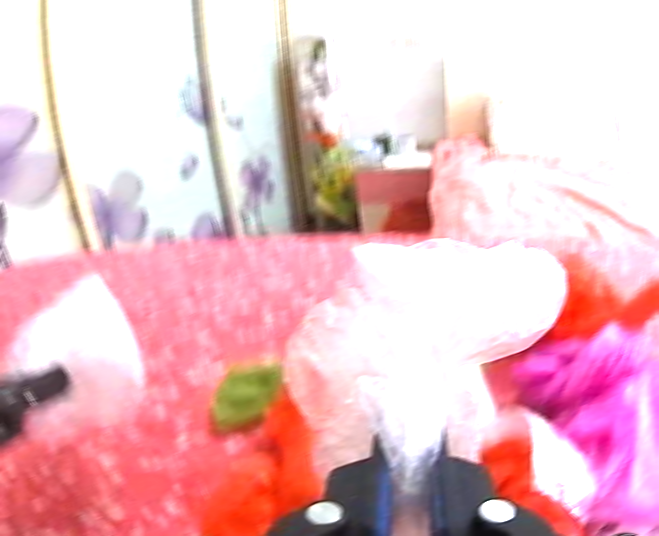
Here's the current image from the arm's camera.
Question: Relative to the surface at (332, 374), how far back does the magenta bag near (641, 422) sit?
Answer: ~0.03 m.

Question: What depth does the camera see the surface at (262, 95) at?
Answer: ~2.16 m.

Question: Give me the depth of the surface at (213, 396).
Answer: ~0.32 m.

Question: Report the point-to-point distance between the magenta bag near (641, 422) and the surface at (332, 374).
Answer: ~0.16 m.

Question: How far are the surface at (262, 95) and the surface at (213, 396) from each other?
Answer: ~2.12 m.

